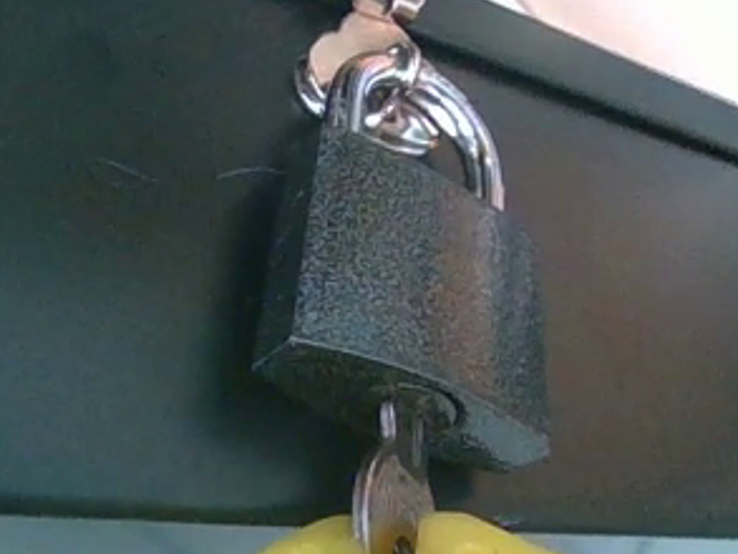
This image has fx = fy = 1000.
Q1. What depth would a depth sensor at the camera report for the silver key at 386,497? (Unit: cm) Spell it out.
A1. Nine centimetres.

Q2. How big is the depth gap between the point at 653,341 and the point at 177,107? (Unit: cm) Spell it out.
A2. Three centimetres.

Q3. Is the gap between the camera and the point at 260,175 smaller than 6.1 centimetres? (yes/no)
A3. No.

Q4. Depth of the dark textured padlock at 401,303 from the viewer? (Unit: cm) Spell it out.
A4. Ten centimetres.

Q5. Where along the depth axis is the point at 426,502, counting from the camera? (Unit: cm) Spell it out.
A5. Nine centimetres.

Q6. Determine whether the point at 371,363 is positioned farther from the camera than the point at 560,487. (yes/no)
A6. No.

